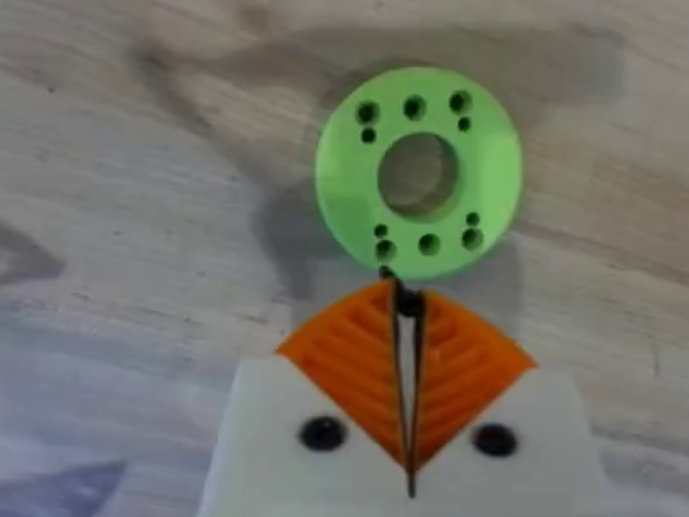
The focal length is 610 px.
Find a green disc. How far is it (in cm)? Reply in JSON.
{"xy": [419, 99], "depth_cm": 25.1}
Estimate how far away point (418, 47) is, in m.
0.261
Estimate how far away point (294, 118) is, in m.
0.261
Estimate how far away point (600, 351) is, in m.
0.316
